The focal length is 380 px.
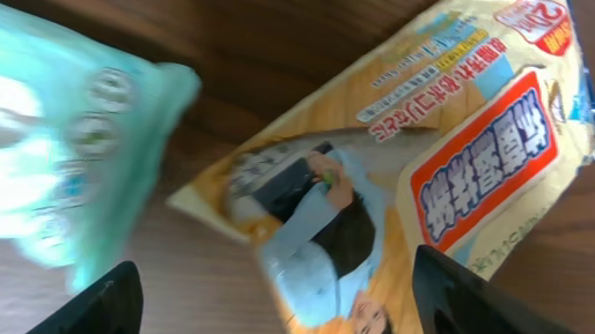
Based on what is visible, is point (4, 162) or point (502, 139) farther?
point (502, 139)

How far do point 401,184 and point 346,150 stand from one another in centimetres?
2.3

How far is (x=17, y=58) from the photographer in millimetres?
95

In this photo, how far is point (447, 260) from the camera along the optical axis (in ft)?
0.285

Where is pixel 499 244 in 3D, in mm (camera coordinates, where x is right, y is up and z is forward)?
(79, -30, 156)

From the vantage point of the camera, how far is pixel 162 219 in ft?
0.480

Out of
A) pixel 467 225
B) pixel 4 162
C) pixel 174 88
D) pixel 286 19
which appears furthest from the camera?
pixel 286 19

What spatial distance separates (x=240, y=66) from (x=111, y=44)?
0.051m

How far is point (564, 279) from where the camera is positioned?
0.262m

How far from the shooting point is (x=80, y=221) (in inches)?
4.17

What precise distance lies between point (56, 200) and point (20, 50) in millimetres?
43

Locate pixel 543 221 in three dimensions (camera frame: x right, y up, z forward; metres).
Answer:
(0.154, -0.034, 0.251)

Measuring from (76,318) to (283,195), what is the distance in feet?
0.202

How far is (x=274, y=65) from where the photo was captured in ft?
0.538

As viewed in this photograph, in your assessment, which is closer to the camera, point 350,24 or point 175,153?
point 175,153

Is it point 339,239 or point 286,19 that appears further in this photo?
point 286,19

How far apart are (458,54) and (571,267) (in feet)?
0.653

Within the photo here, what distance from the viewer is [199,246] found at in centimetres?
15.4

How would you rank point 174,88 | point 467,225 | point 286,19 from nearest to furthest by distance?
point 174,88 < point 467,225 < point 286,19

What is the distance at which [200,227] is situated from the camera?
15.3cm

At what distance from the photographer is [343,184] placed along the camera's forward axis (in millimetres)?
118

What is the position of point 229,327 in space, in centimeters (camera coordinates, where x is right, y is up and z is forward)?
(-2.9, -6.9, 16.1)
